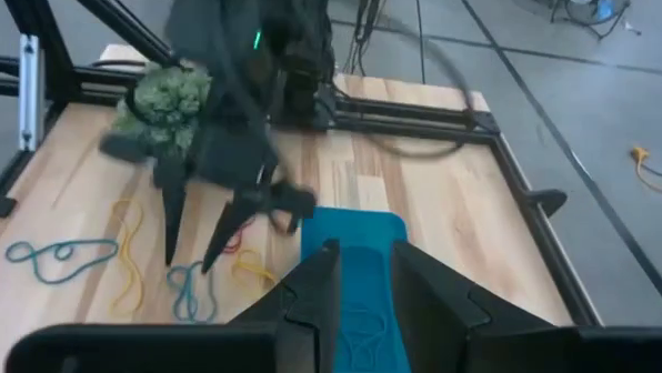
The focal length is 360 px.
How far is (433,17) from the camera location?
127.54 inches

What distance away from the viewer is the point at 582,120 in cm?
250.9

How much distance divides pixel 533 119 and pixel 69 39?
2.592 meters

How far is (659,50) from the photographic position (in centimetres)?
350.9

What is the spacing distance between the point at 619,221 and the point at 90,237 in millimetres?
2357

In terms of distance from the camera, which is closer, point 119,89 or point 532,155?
point 119,89

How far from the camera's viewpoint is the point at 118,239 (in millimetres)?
430

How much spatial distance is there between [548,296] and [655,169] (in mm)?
2524

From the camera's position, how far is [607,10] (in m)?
3.505

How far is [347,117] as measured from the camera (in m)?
0.641

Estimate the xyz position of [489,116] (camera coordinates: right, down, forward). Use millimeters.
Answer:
(313, -139, 713)

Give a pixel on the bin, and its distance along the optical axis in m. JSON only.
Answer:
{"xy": [353, 264], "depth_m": 0.461}

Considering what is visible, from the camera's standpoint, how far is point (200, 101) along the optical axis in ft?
1.399

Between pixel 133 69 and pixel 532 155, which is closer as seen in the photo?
pixel 133 69

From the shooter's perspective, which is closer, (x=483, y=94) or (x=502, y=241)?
(x=502, y=241)

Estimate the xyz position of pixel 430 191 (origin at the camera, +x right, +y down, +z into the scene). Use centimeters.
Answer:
(15.9, 0.8, 57.7)

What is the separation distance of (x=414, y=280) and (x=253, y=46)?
0.772ft

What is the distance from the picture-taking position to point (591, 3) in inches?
138.97
